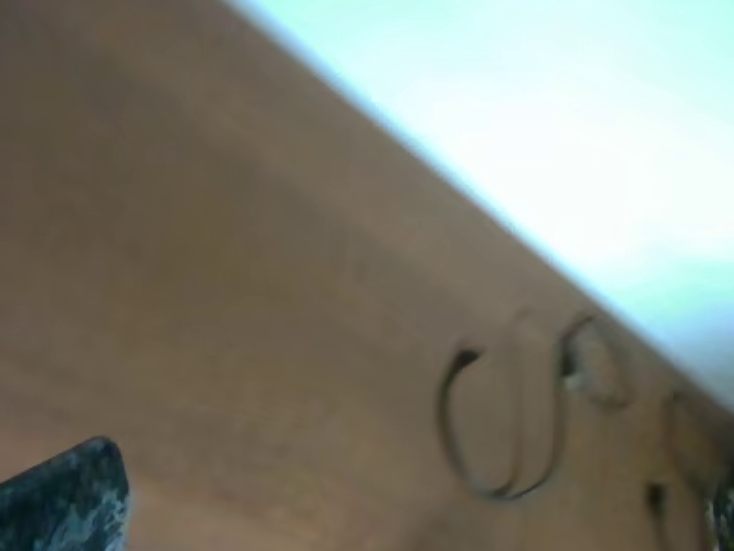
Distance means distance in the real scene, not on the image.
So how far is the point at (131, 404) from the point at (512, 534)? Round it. 15 inches.
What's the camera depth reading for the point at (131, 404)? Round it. 16 inches.
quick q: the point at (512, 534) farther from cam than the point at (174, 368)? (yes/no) Yes.
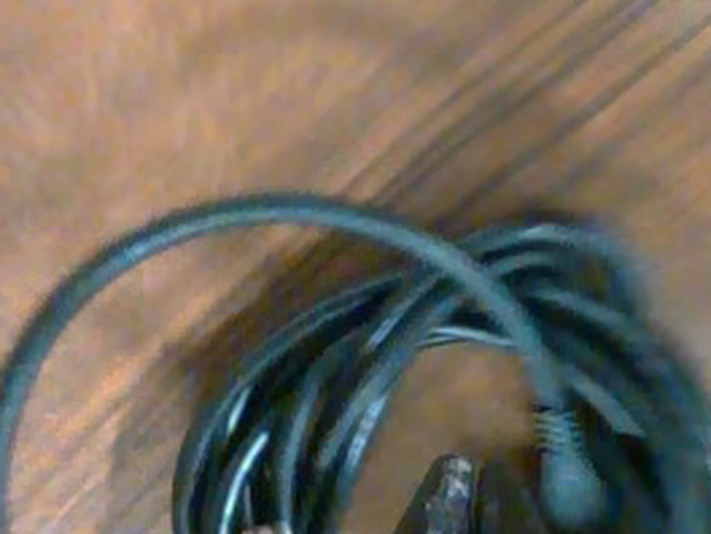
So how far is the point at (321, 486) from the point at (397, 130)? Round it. 3 inches.
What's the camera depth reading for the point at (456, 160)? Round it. 8 inches.
